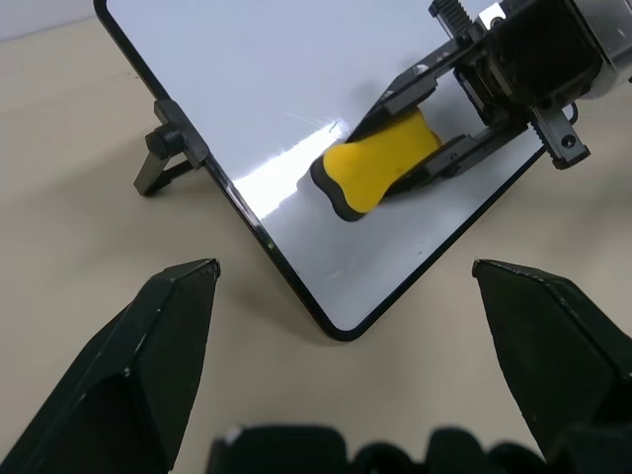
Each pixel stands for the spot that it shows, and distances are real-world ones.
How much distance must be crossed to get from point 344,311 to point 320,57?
0.13m

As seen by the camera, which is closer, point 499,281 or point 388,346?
point 499,281

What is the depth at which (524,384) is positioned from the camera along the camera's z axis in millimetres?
80

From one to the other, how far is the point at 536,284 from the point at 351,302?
0.360 ft

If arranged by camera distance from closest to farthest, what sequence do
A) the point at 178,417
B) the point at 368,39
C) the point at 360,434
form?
1. the point at 178,417
2. the point at 360,434
3. the point at 368,39

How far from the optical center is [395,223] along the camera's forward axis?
19.9cm

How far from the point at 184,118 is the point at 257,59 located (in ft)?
0.16

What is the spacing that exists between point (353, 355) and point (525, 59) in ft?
0.50

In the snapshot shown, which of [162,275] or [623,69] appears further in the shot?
[623,69]

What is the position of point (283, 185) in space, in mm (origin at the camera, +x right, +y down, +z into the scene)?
(-14, -24, 177)

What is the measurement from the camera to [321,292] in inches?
6.89

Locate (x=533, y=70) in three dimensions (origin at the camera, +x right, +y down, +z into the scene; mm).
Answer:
(96, -74, 168)

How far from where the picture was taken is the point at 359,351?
182 millimetres

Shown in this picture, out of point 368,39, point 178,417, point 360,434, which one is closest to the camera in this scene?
point 178,417

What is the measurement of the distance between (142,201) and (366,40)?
0.519ft

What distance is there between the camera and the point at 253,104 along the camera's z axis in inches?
7.03

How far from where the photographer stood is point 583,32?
0.522 feet

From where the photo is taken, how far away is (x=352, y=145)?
18.3 centimetres

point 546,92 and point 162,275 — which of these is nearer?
point 162,275

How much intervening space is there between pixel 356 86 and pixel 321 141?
0.04 m

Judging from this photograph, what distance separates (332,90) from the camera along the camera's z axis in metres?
0.20

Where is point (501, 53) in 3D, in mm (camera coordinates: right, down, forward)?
(83, -83, 172)

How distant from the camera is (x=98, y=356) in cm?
6.0
